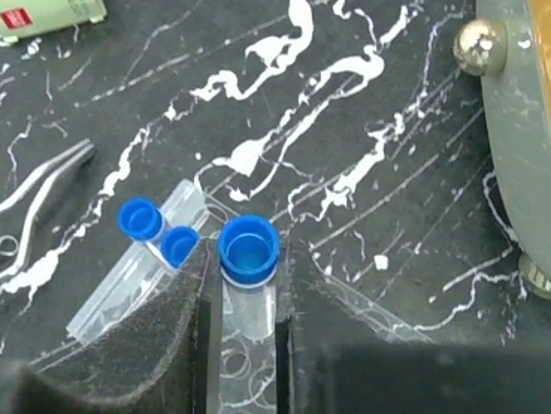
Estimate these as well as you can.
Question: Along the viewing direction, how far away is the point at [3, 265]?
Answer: About 296 mm

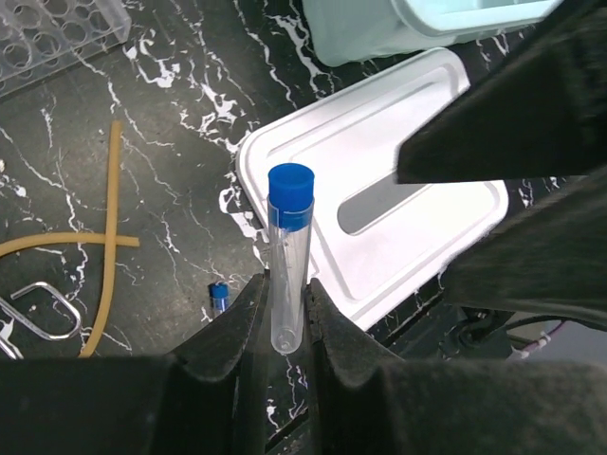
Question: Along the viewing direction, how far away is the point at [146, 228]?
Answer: About 317 mm

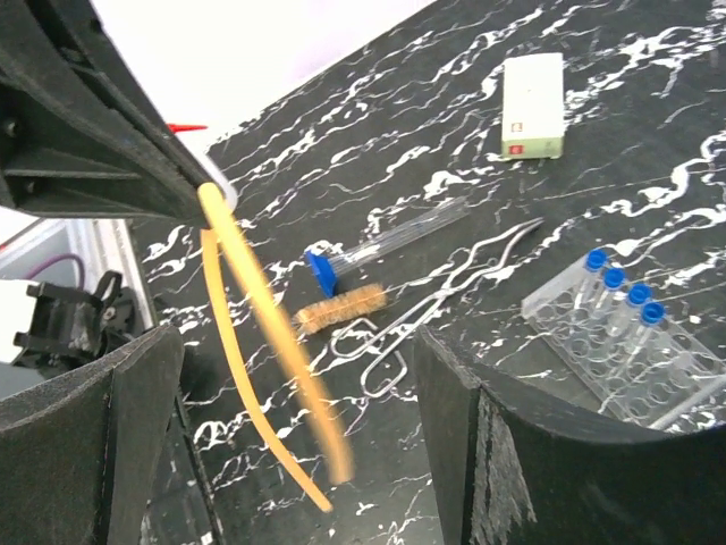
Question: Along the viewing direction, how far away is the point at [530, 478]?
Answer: About 70 mm

